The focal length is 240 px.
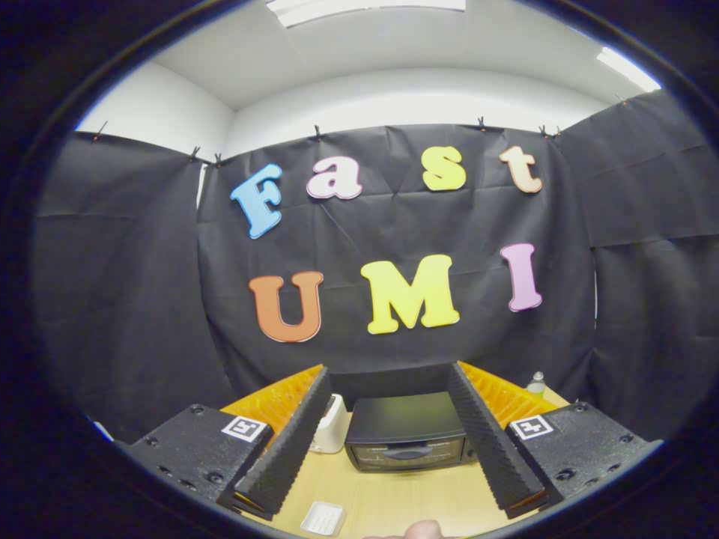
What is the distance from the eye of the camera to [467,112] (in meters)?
0.92

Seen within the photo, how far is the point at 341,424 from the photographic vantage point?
586 mm

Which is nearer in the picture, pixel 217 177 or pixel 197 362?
pixel 197 362

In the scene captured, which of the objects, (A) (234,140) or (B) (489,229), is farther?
(A) (234,140)

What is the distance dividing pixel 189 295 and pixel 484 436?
1078mm

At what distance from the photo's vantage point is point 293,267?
93.0 centimetres

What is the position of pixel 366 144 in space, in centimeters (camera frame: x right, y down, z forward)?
(1.3, -64.1, 94.7)

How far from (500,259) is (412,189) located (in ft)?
1.57

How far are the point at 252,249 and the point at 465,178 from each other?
966 millimetres

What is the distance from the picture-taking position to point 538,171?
81.7 centimetres

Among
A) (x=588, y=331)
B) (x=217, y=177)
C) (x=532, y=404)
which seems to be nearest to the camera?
(x=532, y=404)

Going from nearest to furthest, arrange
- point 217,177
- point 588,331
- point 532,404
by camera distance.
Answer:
point 532,404
point 588,331
point 217,177

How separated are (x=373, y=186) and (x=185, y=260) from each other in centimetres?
87.8

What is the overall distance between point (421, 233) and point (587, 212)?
0.83 meters

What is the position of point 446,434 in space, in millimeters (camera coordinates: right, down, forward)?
(171, 408, 370)

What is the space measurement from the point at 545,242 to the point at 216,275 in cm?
142.9

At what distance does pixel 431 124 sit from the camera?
2.987ft

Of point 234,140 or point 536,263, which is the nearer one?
point 536,263

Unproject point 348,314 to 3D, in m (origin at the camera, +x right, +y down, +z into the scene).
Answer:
(-0.042, 0.188, 0.879)

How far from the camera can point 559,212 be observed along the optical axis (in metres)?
0.79

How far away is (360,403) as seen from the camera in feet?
1.91

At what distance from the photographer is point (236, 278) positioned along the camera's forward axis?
947mm

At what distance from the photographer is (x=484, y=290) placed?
82.2 cm
